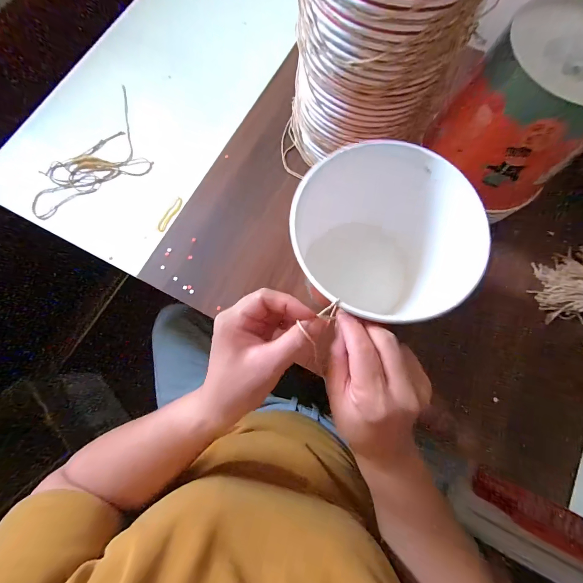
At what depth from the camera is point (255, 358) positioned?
8.46 inches

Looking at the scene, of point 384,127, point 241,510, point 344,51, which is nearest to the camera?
point 241,510

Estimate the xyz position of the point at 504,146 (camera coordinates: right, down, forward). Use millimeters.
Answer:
(213, -145, 290)

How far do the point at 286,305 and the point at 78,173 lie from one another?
392mm

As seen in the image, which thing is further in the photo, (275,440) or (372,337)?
(275,440)

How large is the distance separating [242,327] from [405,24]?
10.58 inches

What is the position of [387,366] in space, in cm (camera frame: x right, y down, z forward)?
(6.9, 5.4, 20.8)

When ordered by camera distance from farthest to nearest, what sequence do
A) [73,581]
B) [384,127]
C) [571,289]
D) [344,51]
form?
[571,289] > [384,127] > [344,51] > [73,581]

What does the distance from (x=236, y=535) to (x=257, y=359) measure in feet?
0.42

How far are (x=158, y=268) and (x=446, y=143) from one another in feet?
1.22

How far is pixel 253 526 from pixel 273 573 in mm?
32

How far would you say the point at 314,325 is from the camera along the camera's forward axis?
9.13 inches

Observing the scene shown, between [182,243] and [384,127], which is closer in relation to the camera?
[384,127]

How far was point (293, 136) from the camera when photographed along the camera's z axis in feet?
1.36

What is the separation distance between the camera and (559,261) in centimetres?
37.6

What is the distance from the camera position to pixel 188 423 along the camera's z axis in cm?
24.0

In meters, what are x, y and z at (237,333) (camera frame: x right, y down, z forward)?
(-0.042, 0.032, 0.222)

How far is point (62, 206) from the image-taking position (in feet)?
1.28

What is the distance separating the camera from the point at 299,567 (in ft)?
0.65

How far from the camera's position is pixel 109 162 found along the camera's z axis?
41.2 centimetres

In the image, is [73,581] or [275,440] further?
[275,440]

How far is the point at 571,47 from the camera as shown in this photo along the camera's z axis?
254 millimetres
